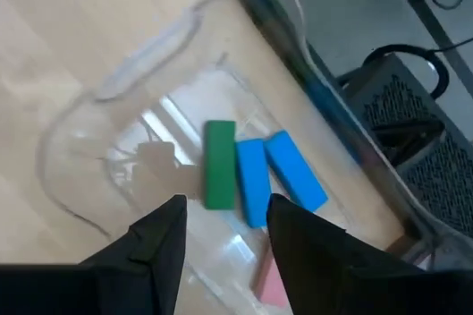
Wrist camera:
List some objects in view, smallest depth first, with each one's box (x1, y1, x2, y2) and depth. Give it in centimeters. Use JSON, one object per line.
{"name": "green block", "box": [205, 121, 236, 210], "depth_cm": 24.0}
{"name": "blue block", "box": [236, 139, 271, 228], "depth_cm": 24.5}
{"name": "pink block", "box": [255, 247, 288, 308], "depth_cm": 25.1}
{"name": "blue block", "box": [265, 131, 327, 212], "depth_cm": 25.1}

